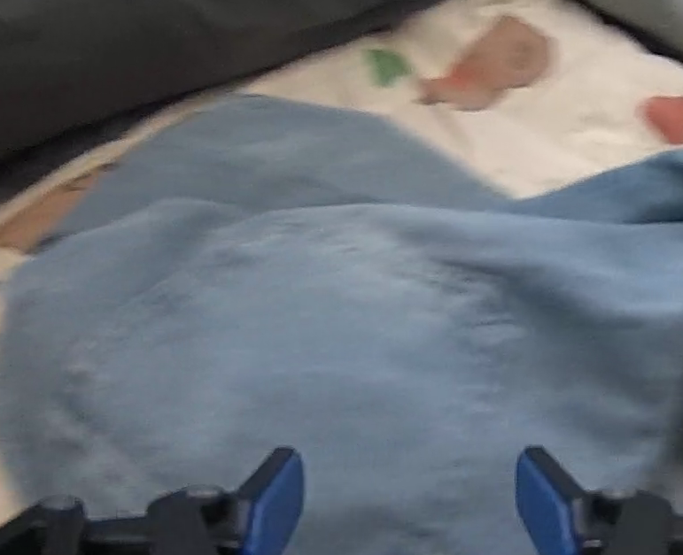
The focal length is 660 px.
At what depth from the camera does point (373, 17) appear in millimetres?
557

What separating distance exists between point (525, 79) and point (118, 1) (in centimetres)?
36.0

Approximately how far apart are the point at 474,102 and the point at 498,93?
0.086 ft

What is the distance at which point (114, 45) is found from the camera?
41.9 cm

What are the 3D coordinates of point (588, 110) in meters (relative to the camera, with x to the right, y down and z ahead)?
(0.221, -0.155, 0.546)

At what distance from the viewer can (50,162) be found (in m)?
0.45

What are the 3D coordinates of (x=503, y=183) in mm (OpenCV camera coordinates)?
(126, -74, 494)

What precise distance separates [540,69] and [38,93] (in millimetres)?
429

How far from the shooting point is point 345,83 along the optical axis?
55.0 centimetres

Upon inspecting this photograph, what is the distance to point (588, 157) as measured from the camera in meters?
0.53

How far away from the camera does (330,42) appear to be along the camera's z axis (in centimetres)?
55.5

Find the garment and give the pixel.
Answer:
(378,321)

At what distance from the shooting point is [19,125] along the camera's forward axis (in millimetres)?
407

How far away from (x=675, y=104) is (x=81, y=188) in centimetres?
53.2

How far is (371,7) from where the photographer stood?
55.0 cm
